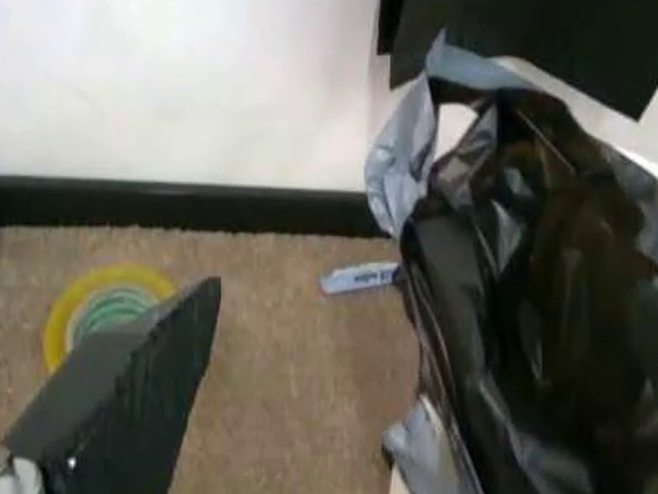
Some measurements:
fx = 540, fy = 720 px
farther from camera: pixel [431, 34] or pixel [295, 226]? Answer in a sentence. Pixel [295, 226] lies farther out.
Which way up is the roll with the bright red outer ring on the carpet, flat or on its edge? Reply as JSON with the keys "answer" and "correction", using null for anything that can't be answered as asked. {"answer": null, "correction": "The roll's outer ring is yellow, not red."}
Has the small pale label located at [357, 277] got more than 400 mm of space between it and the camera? yes
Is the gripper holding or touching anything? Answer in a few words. Nothing that can be clearly seen.
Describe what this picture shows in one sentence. A dark gripper part reaches over a brown carpet with a yellow and green roll on it, next to a crumpled, shiny black and grey plastic bag, with a white wall and black baseboard behind.
